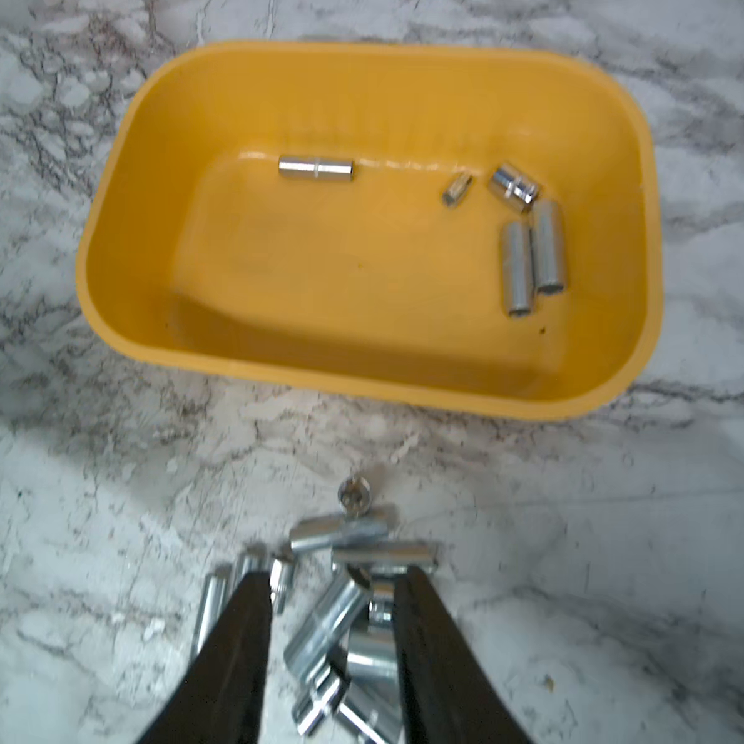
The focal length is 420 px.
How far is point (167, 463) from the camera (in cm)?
22.7
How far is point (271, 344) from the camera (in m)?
0.240
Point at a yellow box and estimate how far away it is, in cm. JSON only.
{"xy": [249, 273], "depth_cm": 25.5}
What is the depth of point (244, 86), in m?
0.231
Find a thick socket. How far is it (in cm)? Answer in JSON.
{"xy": [345, 596], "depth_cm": 18.6}
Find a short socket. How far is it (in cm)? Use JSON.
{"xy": [517, 189], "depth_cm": 23.6}
